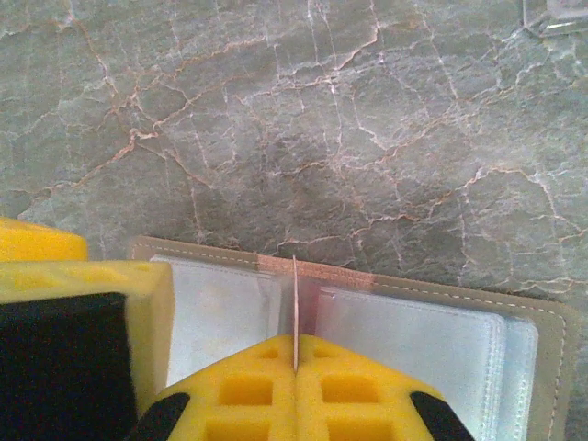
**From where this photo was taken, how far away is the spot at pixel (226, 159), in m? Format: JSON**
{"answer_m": 0.140}

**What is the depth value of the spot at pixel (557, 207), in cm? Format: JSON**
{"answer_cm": 10.6}

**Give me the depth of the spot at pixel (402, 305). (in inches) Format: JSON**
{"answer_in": 4.7}

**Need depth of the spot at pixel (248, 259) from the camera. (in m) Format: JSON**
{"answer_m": 0.138}

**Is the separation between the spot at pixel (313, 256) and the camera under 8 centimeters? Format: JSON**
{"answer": false}

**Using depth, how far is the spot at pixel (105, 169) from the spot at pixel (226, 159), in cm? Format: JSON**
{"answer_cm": 6.1}

